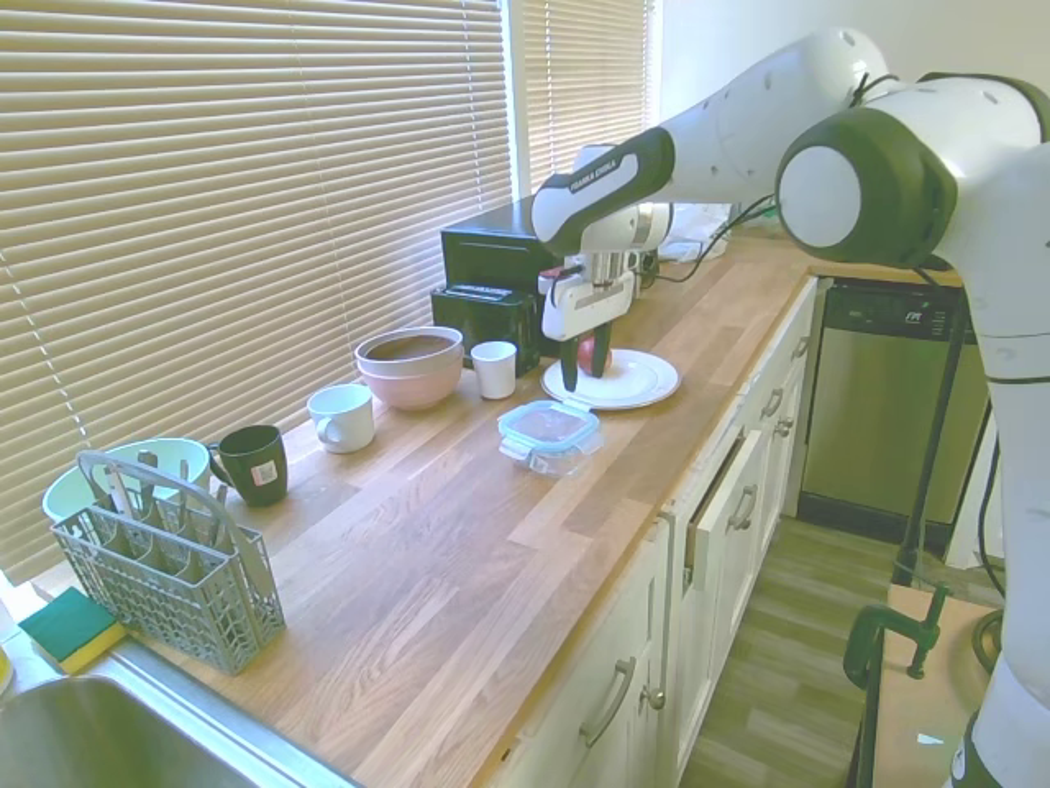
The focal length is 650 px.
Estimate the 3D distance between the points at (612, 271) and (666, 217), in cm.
12.9
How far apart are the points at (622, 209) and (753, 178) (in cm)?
14.5
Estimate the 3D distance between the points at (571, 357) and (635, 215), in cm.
24.6
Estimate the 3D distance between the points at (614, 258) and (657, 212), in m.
0.12
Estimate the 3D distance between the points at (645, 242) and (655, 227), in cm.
2.2
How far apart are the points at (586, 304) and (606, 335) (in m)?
0.10
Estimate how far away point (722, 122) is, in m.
0.57
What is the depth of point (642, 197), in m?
0.65
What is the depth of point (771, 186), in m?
0.58
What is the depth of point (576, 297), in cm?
89.4
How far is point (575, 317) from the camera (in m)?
0.91
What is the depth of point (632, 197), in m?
0.65
